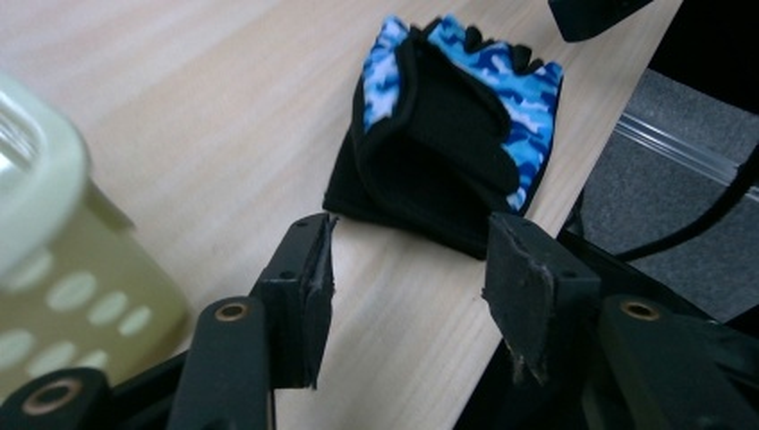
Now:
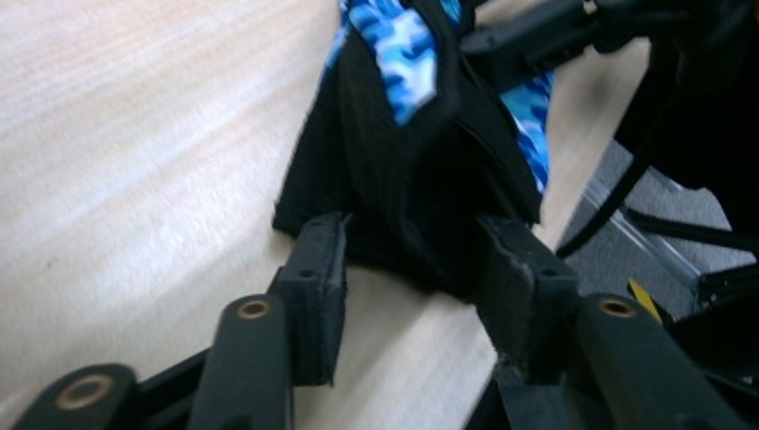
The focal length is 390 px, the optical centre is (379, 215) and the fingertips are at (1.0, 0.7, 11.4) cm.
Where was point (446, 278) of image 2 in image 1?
[462, 240]
